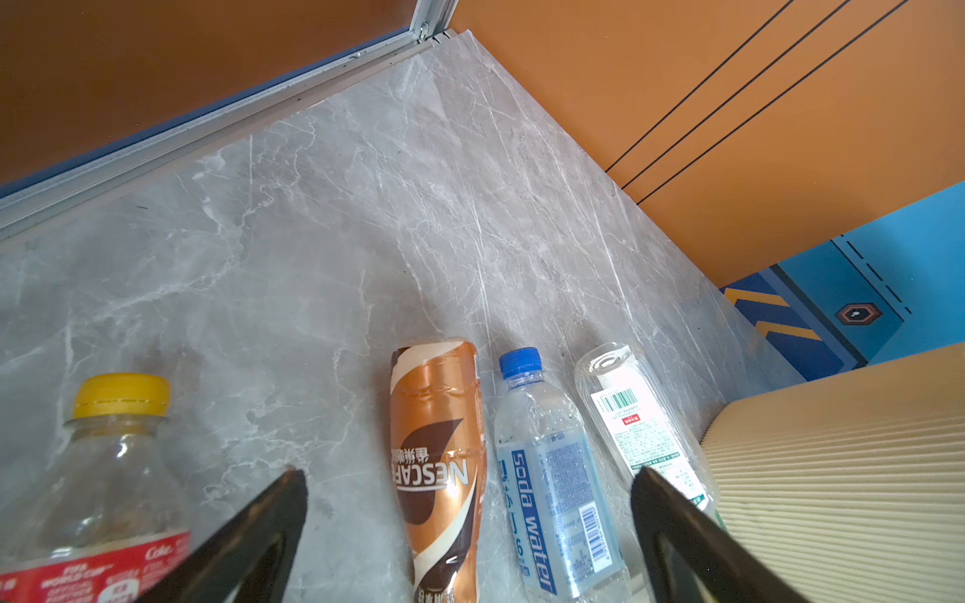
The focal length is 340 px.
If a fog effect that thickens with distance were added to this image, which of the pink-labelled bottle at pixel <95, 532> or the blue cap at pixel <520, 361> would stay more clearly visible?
the pink-labelled bottle
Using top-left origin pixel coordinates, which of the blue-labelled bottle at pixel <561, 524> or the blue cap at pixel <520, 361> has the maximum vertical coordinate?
the blue-labelled bottle
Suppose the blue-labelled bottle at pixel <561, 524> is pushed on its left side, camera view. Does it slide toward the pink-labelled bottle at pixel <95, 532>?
no
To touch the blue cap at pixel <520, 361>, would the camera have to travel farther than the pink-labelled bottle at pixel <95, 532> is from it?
yes
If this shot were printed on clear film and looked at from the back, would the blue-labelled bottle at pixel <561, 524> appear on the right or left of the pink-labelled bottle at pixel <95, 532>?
left
